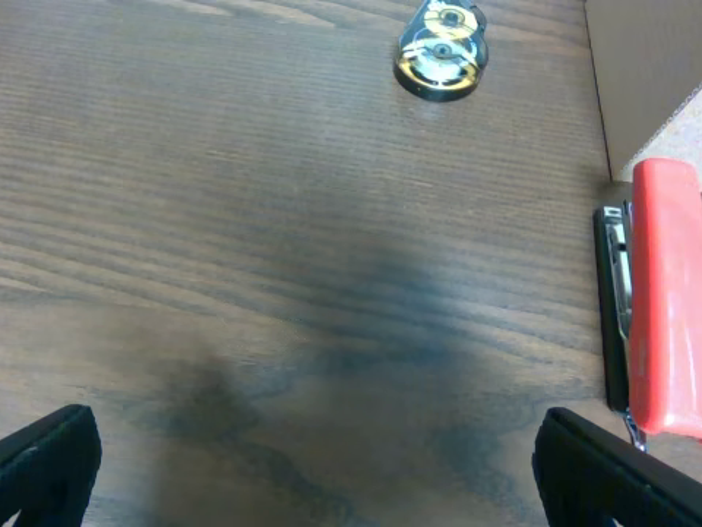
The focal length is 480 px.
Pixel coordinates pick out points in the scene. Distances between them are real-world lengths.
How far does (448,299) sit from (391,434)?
0.193 feet

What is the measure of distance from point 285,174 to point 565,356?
0.458ft

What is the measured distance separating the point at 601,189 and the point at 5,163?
27.9 cm

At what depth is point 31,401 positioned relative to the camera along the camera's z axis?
0.535 feet

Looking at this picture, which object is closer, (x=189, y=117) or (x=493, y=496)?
(x=493, y=496)

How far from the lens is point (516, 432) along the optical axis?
17.5 cm

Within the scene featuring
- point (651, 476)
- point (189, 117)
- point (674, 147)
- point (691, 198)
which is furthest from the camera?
point (189, 117)

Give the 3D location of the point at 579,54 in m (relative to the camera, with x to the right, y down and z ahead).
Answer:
(0.127, -0.116, 0.273)

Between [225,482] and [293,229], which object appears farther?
[293,229]

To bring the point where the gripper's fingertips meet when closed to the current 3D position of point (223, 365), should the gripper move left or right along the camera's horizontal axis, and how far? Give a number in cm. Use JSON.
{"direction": "left", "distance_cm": 4.0}

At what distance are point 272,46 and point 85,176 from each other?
0.399 feet

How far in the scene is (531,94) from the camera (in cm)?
25.5

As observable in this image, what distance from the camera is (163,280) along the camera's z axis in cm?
18.9

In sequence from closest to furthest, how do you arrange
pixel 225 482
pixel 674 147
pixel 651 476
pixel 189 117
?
pixel 651 476
pixel 225 482
pixel 674 147
pixel 189 117

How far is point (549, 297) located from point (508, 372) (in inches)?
1.51

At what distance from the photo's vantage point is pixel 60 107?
22.6 cm

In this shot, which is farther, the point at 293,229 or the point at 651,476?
the point at 293,229

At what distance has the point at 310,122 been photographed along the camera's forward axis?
0.768 ft

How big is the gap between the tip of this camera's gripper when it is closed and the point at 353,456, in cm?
7.9

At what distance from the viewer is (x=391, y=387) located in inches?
7.02

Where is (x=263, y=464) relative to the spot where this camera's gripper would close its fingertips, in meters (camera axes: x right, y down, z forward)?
(-0.022, 0.036, 0.067)

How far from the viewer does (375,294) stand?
19.5 cm

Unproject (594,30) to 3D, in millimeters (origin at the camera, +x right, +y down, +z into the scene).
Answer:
(136, -131, 277)

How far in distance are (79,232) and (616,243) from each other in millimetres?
228

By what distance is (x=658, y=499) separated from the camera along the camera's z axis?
0.218ft

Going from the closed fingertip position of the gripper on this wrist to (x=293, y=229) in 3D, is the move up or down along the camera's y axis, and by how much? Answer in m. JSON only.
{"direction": "up", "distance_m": 0.049}

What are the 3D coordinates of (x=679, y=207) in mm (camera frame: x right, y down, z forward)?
(117, -20, 178)
